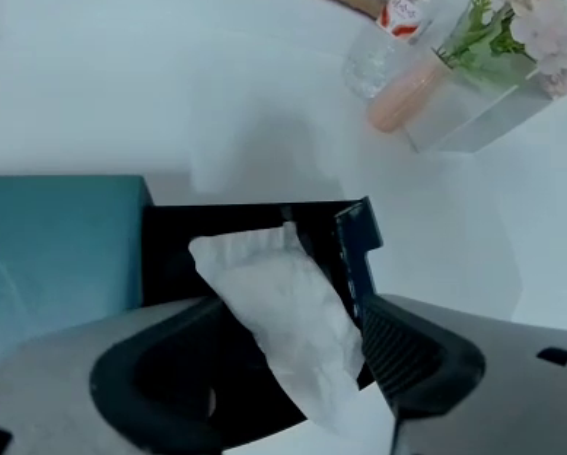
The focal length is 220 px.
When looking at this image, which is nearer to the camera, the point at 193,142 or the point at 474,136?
the point at 193,142

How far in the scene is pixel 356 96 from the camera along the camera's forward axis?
29.0 centimetres

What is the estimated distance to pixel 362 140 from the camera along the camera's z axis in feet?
0.89

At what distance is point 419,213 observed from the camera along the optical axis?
285mm

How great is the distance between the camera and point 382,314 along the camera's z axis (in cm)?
7.4

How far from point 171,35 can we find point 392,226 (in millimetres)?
370

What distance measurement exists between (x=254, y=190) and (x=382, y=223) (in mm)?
159

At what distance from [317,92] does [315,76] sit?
0.111 ft

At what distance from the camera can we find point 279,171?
0.21 meters

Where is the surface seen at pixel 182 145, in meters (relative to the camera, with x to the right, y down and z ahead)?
(-0.092, -0.072, 0.181)

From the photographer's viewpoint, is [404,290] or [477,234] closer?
[404,290]

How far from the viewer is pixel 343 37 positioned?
10.58 inches

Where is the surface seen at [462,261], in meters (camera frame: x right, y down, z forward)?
(0.295, 0.067, 0.306)

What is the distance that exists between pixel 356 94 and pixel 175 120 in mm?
264

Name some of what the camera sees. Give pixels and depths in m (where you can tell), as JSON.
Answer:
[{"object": "white crumpled paper", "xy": [286, 314]}, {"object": "open black box", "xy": [248, 220]}, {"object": "plastic bottle", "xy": [404, 24], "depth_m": 0.178}]

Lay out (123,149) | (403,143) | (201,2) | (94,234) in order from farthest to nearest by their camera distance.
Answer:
(403,143), (201,2), (123,149), (94,234)

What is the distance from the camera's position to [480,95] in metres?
0.20

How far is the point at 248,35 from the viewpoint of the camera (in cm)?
23.4
